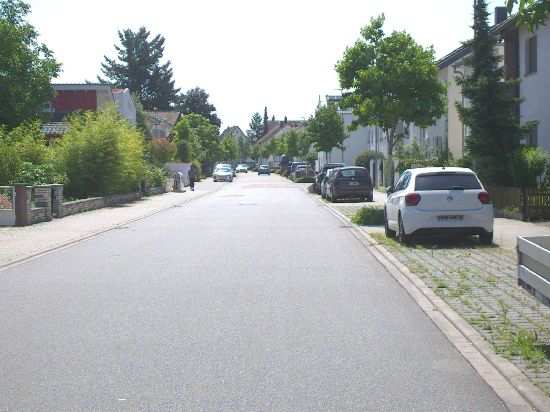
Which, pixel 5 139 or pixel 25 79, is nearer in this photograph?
pixel 5 139

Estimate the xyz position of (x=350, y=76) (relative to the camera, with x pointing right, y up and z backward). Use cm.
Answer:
(201, 347, -3167)

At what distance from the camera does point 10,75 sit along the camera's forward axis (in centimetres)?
5049

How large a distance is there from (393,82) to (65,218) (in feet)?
32.7

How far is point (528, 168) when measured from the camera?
107ft

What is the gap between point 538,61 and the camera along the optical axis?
42.6 meters

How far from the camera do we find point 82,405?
25.3 feet

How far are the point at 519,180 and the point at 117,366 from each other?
85.8 feet

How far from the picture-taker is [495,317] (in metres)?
11.7

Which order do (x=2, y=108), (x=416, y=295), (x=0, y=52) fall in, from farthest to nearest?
(x=0, y=52), (x=2, y=108), (x=416, y=295)

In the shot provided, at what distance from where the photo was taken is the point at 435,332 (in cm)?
1120

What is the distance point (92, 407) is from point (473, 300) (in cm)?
661

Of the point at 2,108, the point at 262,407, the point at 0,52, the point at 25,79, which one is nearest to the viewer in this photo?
the point at 262,407

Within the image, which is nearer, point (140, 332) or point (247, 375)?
point (247, 375)

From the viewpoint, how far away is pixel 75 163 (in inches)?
1752

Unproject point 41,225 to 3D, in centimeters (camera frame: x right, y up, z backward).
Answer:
(-578, -48, -2911)

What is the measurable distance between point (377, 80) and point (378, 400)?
76.3 ft

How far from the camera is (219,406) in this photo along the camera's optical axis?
7.62m

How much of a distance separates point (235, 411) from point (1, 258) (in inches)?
510

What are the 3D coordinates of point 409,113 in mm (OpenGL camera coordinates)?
(3503, 2393, -30754)

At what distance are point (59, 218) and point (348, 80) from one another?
28.9ft

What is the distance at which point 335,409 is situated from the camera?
7608mm
